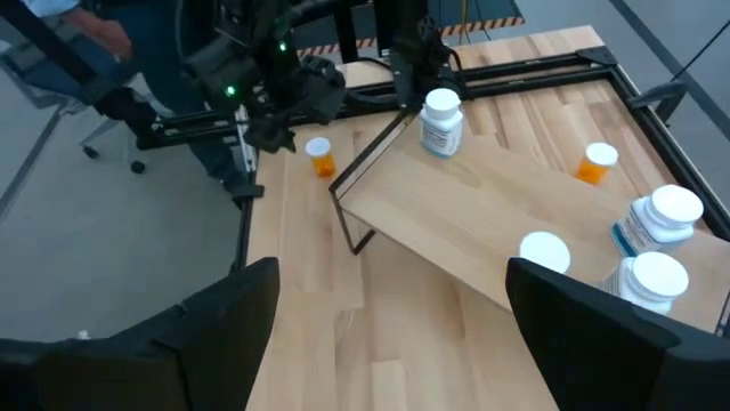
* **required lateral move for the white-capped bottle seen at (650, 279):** Right
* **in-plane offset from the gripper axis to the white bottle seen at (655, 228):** 10.3 inches to the right; 3.3 inches down
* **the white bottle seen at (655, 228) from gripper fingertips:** 13.8 inches
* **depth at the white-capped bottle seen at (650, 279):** 11.9 inches
